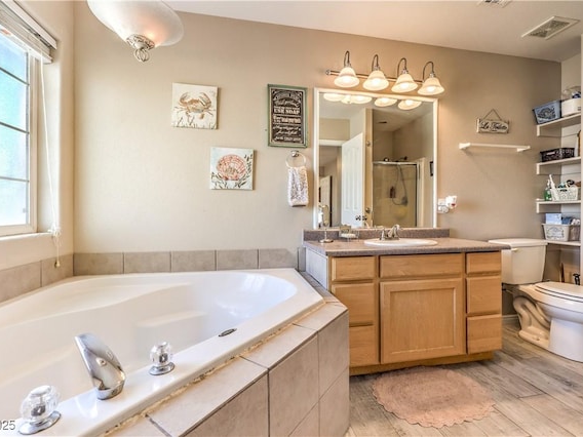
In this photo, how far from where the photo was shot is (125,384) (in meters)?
0.67

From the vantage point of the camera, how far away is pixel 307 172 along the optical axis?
207 centimetres

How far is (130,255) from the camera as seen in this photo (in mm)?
1811

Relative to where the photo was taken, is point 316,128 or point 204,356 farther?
point 316,128

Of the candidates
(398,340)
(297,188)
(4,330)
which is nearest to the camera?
(4,330)

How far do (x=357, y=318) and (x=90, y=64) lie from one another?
2330 mm

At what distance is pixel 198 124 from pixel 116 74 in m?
0.61

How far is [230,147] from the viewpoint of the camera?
1933mm

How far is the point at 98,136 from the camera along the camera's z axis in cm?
176

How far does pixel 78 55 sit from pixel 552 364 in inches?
146

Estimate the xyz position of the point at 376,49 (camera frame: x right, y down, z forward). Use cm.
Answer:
(67, -134, 217)

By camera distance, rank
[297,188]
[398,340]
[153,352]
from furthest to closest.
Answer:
[297,188], [398,340], [153,352]

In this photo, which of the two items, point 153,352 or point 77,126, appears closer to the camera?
point 153,352

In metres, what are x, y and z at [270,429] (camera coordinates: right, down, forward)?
(-0.06, 0.63, 0.80)

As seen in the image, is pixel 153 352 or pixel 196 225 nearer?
pixel 153 352

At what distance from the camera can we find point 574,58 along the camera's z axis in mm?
2461

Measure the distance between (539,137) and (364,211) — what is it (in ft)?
5.99

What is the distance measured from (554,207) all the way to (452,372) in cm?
192

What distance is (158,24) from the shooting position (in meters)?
1.14

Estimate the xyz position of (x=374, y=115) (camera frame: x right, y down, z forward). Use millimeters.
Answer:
(661, -830, 2200)

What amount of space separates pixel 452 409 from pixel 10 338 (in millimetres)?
2031

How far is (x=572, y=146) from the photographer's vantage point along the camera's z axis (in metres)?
2.45

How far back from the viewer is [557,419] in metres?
1.35
